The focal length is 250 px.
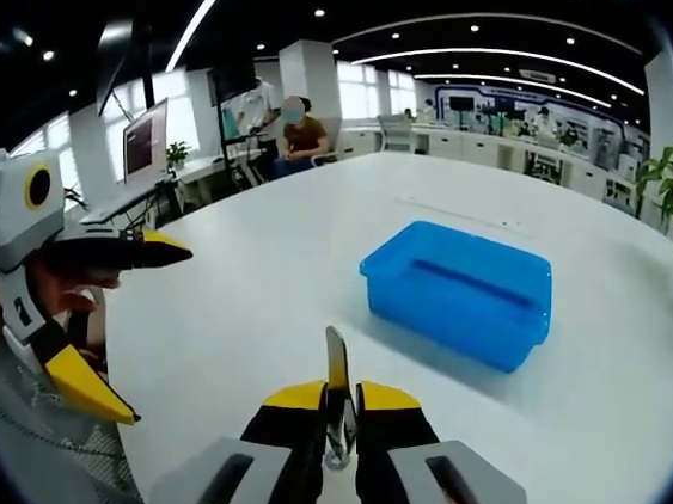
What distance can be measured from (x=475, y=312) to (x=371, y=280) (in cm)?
9.5

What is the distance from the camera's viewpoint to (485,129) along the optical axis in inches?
155.51

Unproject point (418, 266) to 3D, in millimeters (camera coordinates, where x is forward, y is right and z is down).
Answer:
(291, 98, 18)

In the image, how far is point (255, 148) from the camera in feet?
6.75

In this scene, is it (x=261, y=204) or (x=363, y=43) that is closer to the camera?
(x=261, y=204)

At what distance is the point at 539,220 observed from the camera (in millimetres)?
387

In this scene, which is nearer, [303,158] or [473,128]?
[303,158]

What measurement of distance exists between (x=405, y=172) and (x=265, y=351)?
66.3 cm

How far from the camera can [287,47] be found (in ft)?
10.56

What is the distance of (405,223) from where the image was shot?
41.1cm

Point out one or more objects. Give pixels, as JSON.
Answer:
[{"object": "tweezers", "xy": [335, 360]}]

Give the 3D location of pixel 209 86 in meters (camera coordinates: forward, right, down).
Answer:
(1.560, -1.044, -1.368)

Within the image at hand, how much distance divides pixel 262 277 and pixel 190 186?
277.5 cm

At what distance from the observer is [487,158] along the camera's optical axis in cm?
197.2

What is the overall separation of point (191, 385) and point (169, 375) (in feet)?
0.11

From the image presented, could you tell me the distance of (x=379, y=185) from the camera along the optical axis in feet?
2.01

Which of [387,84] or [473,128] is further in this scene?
[387,84]

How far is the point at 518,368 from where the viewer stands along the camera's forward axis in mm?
157
